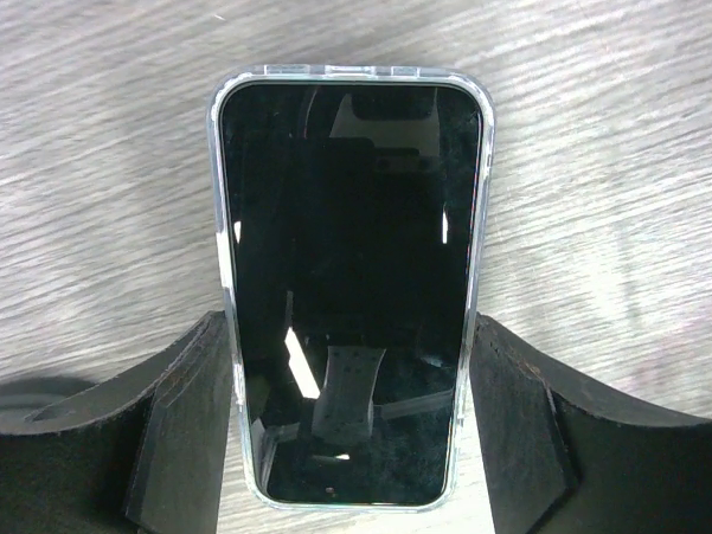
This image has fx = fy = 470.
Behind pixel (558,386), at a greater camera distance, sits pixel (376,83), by 32 mm.
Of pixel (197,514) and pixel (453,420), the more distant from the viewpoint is pixel (453,420).
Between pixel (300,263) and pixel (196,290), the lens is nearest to pixel (300,263).
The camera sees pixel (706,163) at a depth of 145 mm.
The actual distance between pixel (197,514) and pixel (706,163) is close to 177 mm.
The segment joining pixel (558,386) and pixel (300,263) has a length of 78 mm.
